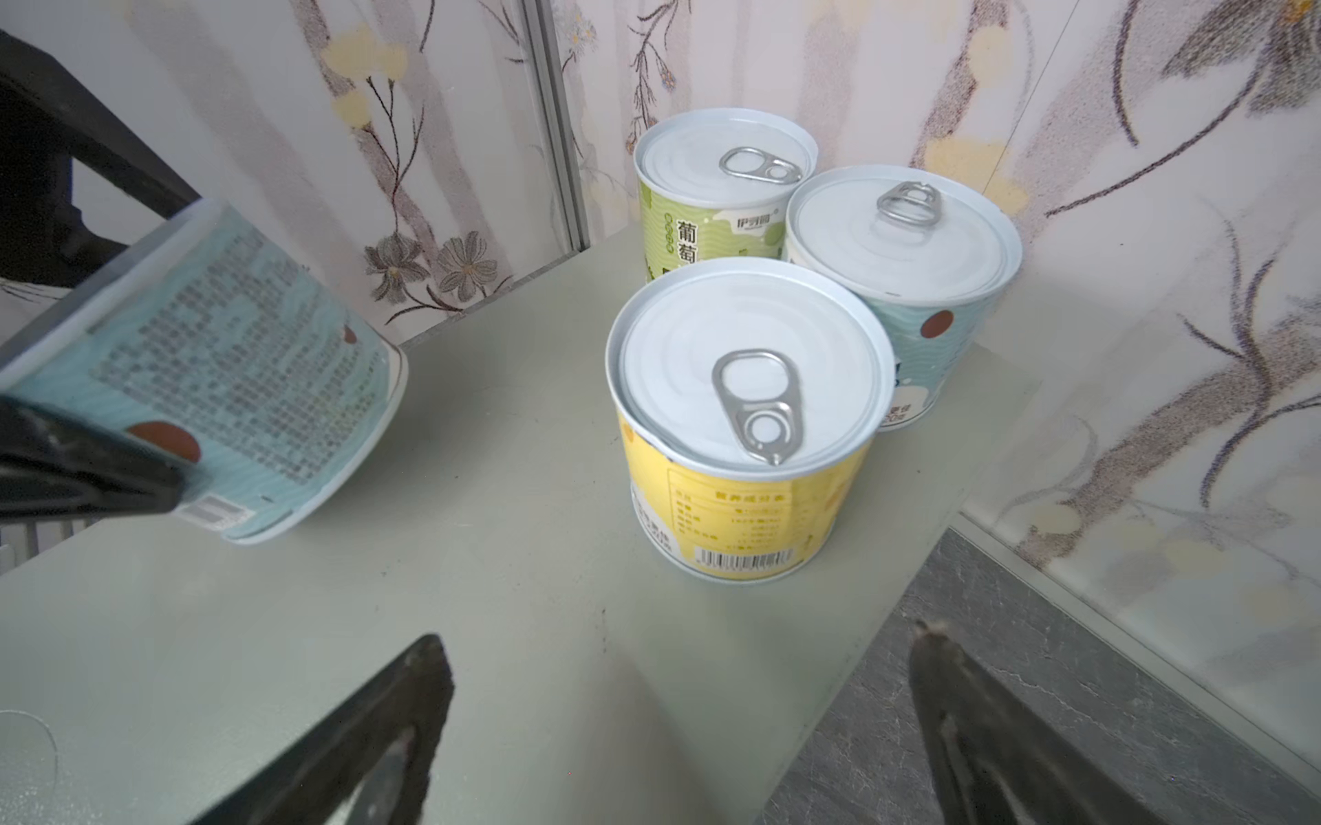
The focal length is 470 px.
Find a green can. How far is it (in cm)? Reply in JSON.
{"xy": [722, 164], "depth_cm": 18.9}
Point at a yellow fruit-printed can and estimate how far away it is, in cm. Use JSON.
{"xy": [750, 356], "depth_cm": 12.6}
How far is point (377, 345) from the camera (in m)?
0.153
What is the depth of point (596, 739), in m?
0.126
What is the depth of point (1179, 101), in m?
0.289
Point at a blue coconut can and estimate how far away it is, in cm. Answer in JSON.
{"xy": [892, 230], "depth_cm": 16.0}
